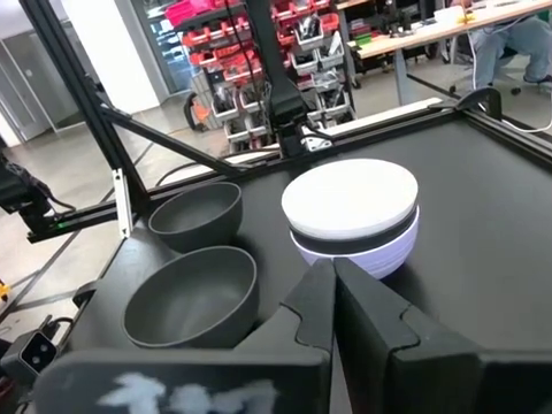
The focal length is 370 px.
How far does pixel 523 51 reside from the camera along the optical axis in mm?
2714

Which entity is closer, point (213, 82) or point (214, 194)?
point (214, 194)

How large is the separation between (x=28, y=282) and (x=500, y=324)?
2.940m

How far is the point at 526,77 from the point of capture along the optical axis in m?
2.846

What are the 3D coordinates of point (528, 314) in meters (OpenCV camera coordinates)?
(0.234, 0.100, 0.332)

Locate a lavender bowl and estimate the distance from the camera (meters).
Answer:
[377,255], 0.363 meters

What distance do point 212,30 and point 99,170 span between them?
2.333m

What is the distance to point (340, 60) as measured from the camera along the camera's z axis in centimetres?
223.6

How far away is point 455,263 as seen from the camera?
41.6 cm

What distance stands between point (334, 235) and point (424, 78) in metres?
3.937

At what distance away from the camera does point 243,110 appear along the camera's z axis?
2442 millimetres

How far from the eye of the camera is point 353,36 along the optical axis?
2540 mm

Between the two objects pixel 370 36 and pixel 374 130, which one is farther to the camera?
pixel 370 36

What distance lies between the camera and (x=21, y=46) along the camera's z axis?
16.668ft

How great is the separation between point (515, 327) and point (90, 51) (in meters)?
5.723

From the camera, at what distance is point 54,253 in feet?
9.396

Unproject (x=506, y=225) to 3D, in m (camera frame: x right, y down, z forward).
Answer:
(0.285, 0.023, 0.446)

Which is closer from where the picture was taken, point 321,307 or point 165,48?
point 321,307
